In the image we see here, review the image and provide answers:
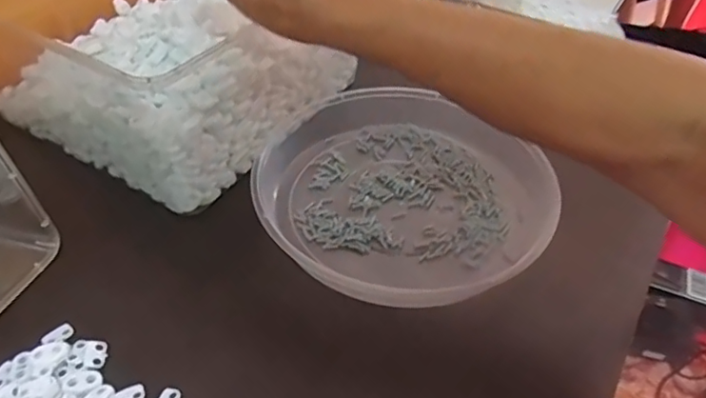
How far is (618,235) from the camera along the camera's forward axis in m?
0.431

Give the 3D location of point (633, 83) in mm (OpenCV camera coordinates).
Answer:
(137, -56, 275)

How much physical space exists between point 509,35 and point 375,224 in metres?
0.198

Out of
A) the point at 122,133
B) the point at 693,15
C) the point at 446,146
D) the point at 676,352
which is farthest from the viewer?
the point at 693,15

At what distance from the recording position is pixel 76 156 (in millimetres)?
494

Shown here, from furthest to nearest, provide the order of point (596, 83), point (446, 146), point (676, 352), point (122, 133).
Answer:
point (676, 352)
point (446, 146)
point (122, 133)
point (596, 83)

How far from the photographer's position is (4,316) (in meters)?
0.388

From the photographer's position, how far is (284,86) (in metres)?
0.480

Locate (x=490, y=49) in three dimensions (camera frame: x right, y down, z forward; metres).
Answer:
(0.072, -0.078, 0.294)

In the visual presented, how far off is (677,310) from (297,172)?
0.542 metres

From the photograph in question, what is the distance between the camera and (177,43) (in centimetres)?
43.6

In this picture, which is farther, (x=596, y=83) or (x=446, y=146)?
(x=446, y=146)

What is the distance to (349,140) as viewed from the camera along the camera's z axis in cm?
52.1

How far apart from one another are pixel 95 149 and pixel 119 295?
0.123 m

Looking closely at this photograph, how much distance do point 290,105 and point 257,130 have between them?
5.1cm

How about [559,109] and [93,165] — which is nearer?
[559,109]

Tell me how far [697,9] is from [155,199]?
191.0 centimetres

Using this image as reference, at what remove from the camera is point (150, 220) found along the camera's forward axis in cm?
45.7

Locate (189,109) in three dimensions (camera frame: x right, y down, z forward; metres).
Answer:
(-0.114, -0.062, 0.395)

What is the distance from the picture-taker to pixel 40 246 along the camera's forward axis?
41.5 centimetres

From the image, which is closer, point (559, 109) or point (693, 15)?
point (559, 109)

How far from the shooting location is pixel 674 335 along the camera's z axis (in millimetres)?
718

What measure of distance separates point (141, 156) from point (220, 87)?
0.272ft
